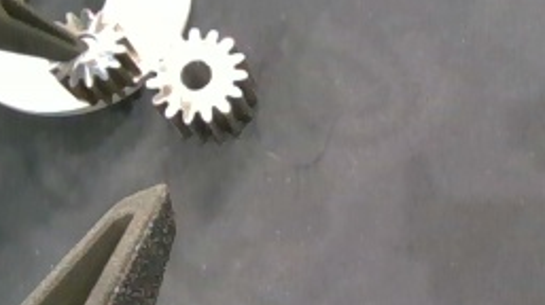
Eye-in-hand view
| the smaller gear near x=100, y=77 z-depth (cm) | 34.2 |
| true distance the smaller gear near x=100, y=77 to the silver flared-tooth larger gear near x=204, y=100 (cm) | 5.3 |
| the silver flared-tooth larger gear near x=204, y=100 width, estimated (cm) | 5.2 |
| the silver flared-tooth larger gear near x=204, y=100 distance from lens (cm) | 34.6 |
